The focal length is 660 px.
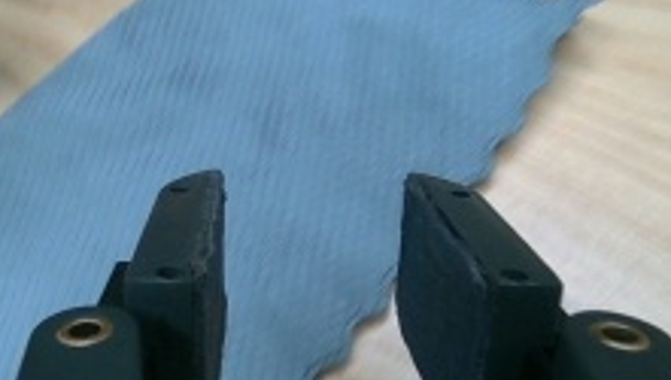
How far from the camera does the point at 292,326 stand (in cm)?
14.7

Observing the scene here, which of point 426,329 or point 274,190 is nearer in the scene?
point 426,329

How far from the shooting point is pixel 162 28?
20.7 cm

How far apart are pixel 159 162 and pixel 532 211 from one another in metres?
0.096

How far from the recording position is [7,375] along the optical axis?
0.488 ft

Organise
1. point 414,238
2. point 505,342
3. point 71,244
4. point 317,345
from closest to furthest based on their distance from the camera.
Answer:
point 505,342 < point 414,238 < point 317,345 < point 71,244

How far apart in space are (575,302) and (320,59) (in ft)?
0.311

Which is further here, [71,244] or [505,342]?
[71,244]

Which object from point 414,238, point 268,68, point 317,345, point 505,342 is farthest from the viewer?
point 268,68

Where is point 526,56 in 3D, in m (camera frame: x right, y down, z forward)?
(0.050, -0.035, 0.182)

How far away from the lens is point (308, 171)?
0.557ft

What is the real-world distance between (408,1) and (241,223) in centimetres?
8.5

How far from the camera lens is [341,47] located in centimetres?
19.3

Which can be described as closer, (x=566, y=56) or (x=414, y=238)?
(x=414, y=238)

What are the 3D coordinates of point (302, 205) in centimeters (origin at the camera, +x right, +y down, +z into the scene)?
(-0.9, 0.4, 16.4)

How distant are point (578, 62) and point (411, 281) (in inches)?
4.38

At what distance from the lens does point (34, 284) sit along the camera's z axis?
0.527 ft

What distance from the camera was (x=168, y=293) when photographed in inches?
2.81

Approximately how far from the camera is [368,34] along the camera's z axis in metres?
0.194

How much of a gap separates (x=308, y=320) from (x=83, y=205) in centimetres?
7.2

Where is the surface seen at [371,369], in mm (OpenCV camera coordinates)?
(7, 38, 140)

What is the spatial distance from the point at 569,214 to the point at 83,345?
119mm

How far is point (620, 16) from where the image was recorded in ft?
0.610
